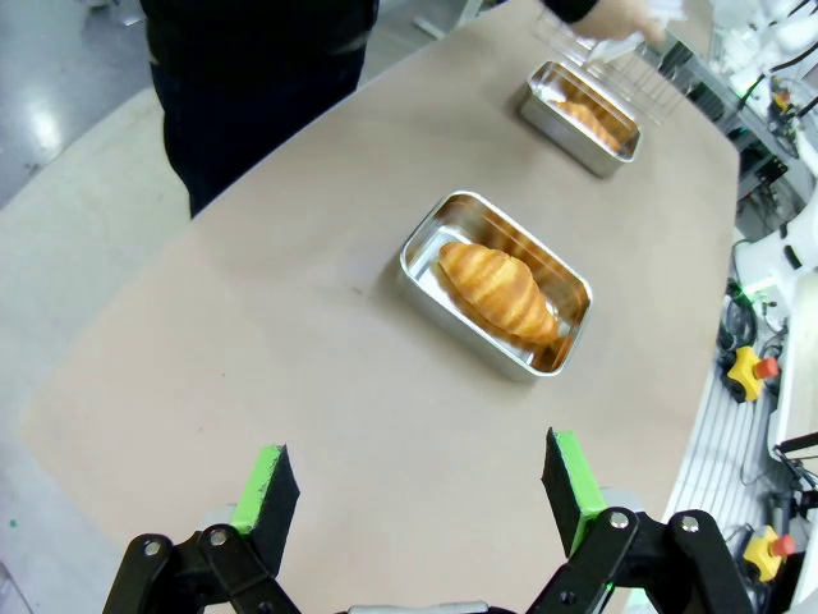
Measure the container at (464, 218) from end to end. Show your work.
Real span: about 19.1 cm
Endpoints: (419, 227), (572, 350)
Span in the image = sqrt((572 - 419)^2 + (350 - 227)^2) = 196 px
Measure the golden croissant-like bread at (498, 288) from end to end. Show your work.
Real span: about 11.8 cm
Endpoints: (469, 245), (535, 343)
Span in the image = sqrt((535 - 469)^2 + (343 - 245)^2) = 118 px
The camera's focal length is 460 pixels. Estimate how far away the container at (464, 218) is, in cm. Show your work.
Distance = focal length * real span / span in the image = 460 * 19.1 / 196 = 44.8 cm
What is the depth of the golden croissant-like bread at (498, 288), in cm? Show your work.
Distance = focal length * real span / span in the image = 460 * 11.8 / 118 = 46.0 cm
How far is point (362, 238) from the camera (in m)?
0.460
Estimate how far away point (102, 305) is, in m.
1.179
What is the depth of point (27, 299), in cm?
109.9
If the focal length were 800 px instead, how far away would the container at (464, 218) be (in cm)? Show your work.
Distance = focal length * real span / span in the image = 800 * 19.1 / 196 = 78.0 cm
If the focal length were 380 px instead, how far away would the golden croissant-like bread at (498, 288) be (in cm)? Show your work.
Distance = focal length * real span / span in the image = 380 * 11.8 / 118 = 38.0 cm
